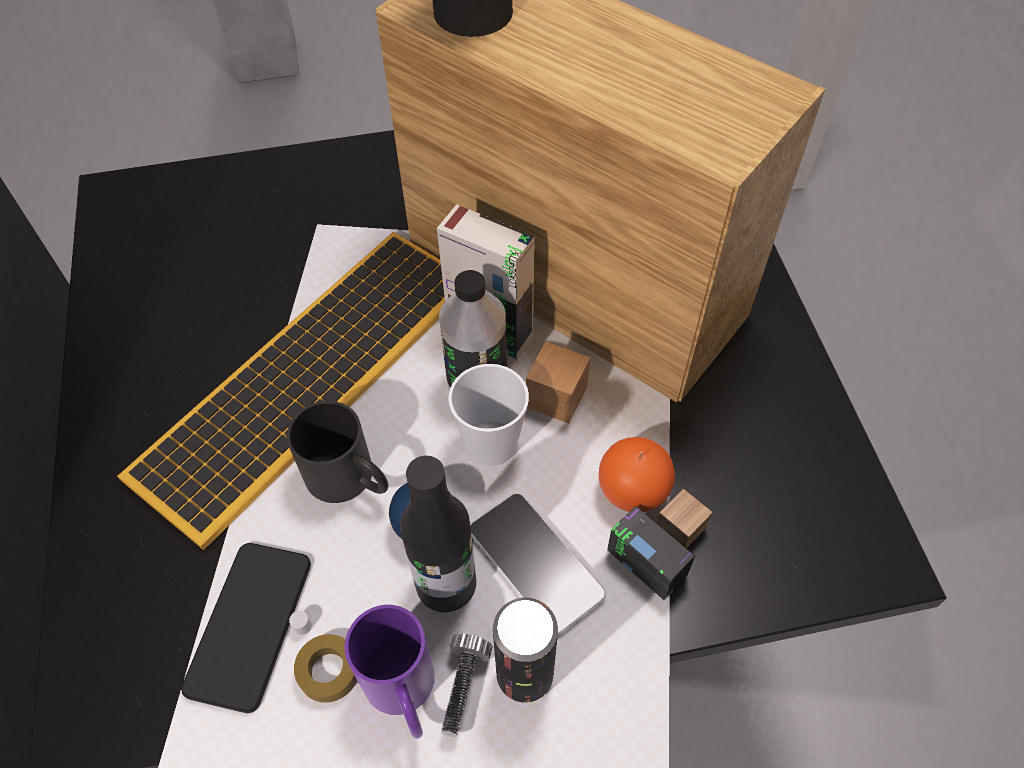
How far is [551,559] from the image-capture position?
901mm

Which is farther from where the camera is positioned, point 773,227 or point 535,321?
point 535,321

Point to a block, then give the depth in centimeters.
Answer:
(557, 381), 95.8 centimeters

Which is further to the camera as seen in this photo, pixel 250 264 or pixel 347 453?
pixel 250 264

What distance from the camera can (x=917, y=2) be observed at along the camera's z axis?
263.6cm

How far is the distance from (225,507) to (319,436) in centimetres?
11.8

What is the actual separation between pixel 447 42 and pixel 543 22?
95mm

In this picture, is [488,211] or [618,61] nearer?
[618,61]

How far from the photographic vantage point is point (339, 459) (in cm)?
87.9

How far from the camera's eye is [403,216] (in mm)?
1173

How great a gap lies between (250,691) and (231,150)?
1.79 metres

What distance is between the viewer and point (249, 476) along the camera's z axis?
949 mm

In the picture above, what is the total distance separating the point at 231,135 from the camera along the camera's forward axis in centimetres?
235.0

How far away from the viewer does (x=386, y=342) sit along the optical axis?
103.9 cm

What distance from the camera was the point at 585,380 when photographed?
3.272 feet

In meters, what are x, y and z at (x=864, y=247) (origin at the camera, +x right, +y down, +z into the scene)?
(0.821, -0.318, 2.117)

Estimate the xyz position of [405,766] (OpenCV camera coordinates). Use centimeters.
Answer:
(-9.4, 33.8, 80.3)

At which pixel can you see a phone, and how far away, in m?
[536,560], 0.900 m

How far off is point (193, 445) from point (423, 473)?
377 millimetres
